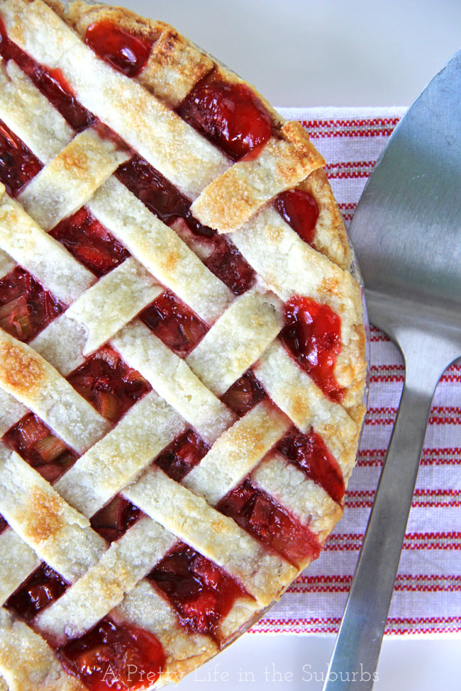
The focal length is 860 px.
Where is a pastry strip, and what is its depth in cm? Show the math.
Position in the image: (310, 283)
Edge pixels: (256, 215), (365, 367)
Span in the image = sqrt((365 - 256)^2 + (367 - 215)^2) = 187 px
Physical span: about 6.3 cm
Distance = focal length * physical span / span in the image = 860 * 6.3 / 187 = 29.0 cm
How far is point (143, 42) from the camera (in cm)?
28.9
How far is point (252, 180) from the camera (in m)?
0.286
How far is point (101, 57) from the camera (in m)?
0.286
